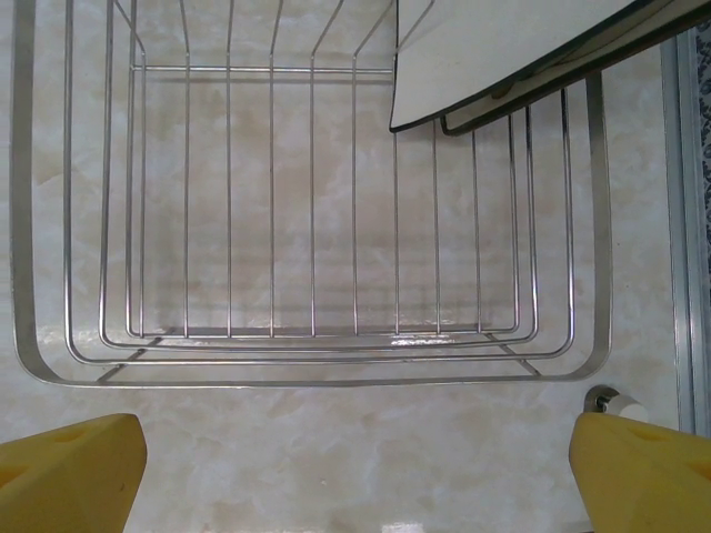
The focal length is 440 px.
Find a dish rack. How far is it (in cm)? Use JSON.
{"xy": [226, 224], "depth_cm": 33.6}
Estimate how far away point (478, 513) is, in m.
0.335
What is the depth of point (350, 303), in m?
0.338
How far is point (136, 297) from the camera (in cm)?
33.0
